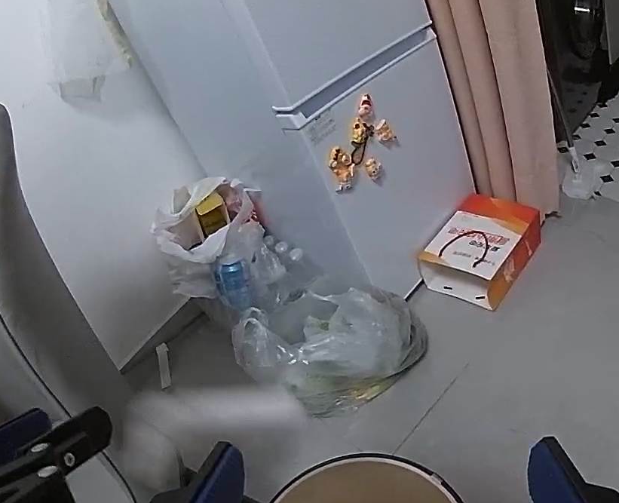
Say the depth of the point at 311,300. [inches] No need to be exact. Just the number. 38
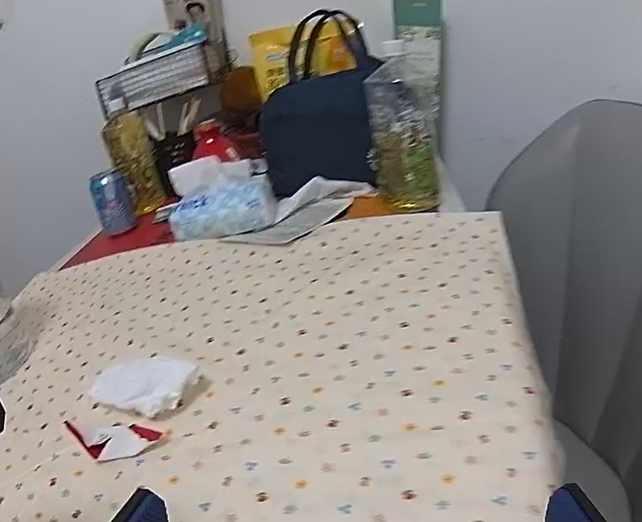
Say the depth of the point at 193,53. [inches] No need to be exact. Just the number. 34
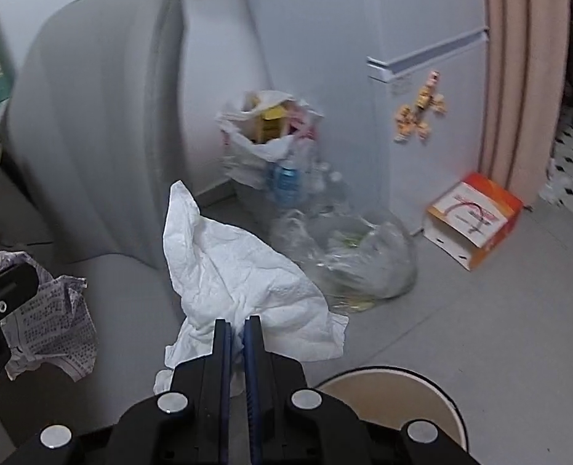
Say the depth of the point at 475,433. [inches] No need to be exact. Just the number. 27
